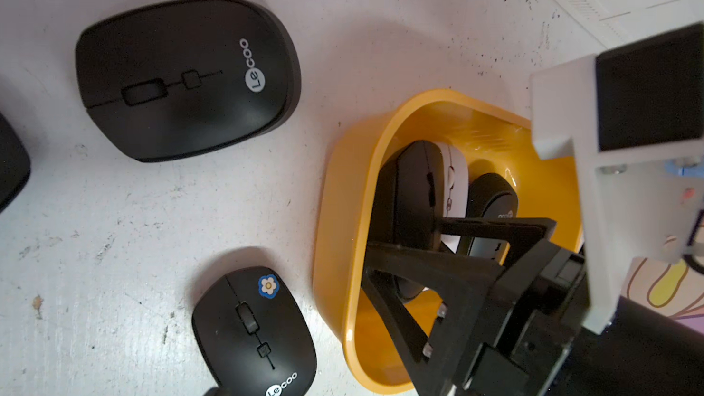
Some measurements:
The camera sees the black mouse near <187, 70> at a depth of 14 centimetres.
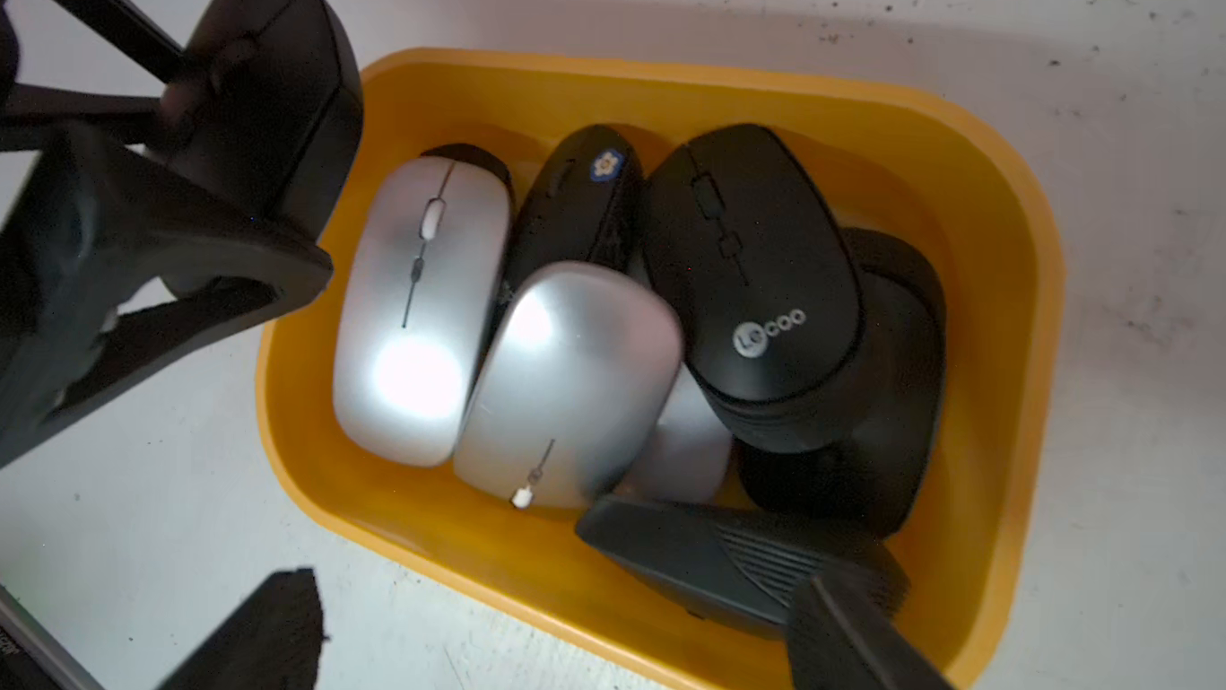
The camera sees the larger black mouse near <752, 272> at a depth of 18 centimetres.
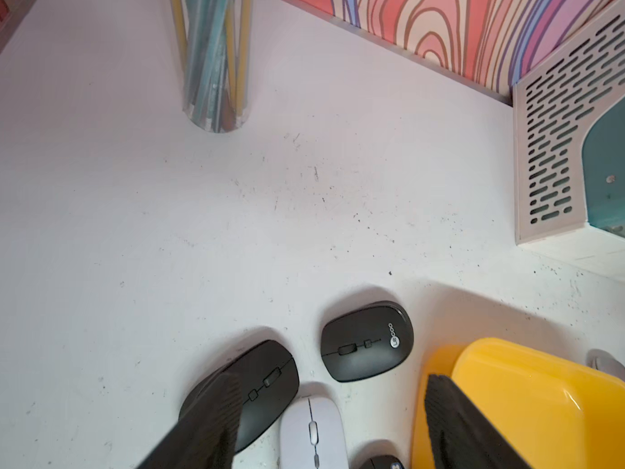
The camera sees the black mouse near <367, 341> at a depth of 28 centimetres.
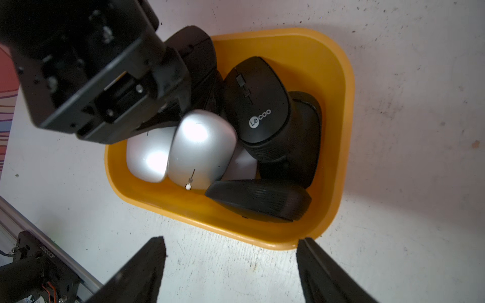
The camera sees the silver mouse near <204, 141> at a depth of 16 centimetres.
